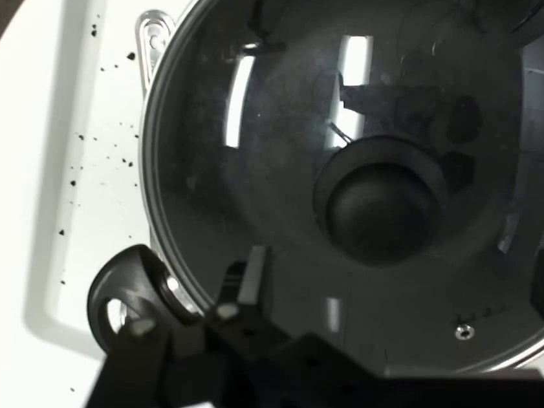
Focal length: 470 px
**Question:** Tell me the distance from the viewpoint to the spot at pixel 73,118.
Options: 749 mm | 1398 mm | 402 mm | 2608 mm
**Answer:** 402 mm

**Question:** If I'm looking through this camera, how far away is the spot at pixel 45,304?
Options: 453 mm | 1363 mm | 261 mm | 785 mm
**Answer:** 453 mm

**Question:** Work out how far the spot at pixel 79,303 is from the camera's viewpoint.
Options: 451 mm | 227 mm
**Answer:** 451 mm

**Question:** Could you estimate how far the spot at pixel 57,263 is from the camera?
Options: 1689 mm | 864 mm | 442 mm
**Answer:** 442 mm

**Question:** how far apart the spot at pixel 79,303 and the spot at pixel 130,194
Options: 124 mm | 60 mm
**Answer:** 124 mm

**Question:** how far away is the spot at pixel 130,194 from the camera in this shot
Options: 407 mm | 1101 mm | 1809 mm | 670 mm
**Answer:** 407 mm

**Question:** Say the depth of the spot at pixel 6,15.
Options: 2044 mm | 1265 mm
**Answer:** 1265 mm

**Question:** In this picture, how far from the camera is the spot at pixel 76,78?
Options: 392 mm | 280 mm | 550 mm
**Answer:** 392 mm

